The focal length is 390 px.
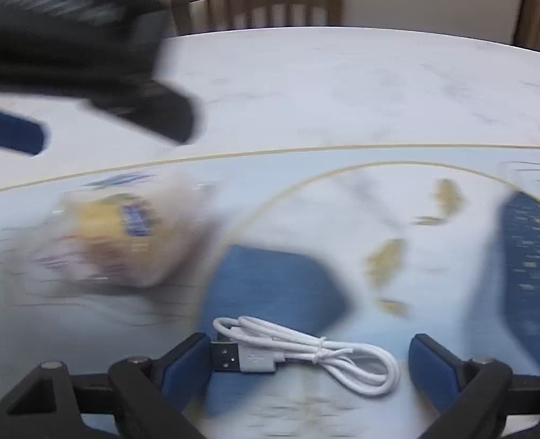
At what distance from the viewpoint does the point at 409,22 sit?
1.013 metres

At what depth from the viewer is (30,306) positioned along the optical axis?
0.591ft

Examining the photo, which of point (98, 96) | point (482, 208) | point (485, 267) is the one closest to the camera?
point (98, 96)

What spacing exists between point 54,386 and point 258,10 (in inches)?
42.66

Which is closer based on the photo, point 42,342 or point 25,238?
point 42,342

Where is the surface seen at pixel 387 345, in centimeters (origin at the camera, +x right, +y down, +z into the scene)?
(4.9, 5.3, 15.4)

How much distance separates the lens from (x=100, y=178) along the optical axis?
25.7 cm

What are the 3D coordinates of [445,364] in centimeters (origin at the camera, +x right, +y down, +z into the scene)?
(4.8, 4.0, 9.6)

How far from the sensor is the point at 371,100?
0.313m

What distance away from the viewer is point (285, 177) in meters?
0.241

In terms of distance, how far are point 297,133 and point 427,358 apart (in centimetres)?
20.1

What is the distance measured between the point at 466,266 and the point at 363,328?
67 mm

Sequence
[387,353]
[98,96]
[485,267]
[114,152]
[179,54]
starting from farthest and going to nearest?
1. [179,54]
2. [114,152]
3. [485,267]
4. [387,353]
5. [98,96]

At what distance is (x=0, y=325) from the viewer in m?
0.172

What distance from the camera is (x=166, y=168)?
0.846 ft

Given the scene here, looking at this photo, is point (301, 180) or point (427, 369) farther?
point (301, 180)

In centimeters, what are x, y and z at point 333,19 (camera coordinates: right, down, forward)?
(15.9, -54.7, 96.7)

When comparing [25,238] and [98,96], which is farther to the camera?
[25,238]

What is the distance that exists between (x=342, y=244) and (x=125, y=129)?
0.208 m

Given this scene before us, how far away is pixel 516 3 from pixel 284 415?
4.399ft

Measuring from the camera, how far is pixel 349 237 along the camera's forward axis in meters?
0.201

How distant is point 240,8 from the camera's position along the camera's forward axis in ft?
3.130

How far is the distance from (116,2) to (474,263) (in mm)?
191
